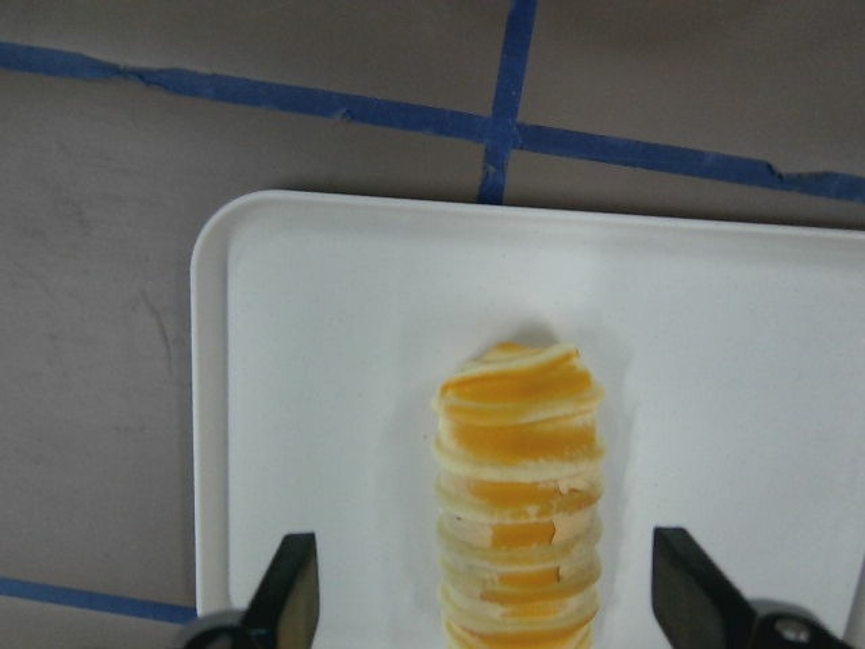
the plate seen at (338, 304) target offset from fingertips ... left: 0.052 m; up: 0.055 m; forward: 0.103 m
